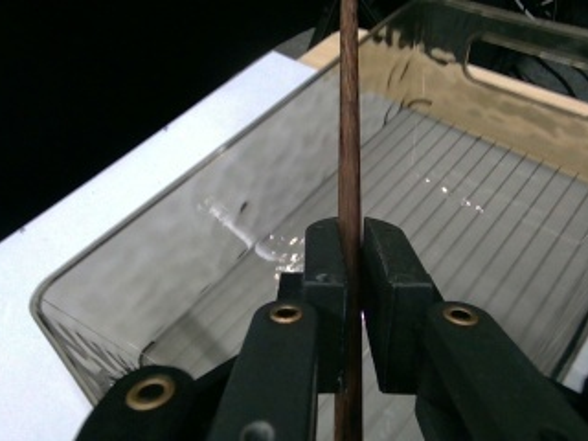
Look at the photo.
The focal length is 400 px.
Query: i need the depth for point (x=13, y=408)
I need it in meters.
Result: ~0.209 meters
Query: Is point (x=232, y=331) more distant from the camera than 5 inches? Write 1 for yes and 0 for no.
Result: 1
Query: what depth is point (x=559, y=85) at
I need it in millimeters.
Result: ~1216 millimeters
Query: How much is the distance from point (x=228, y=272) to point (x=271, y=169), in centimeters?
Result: ~6.4 centimeters
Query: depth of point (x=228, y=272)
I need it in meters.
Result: ~0.231 meters
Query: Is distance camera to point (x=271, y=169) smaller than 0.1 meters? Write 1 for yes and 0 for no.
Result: 0
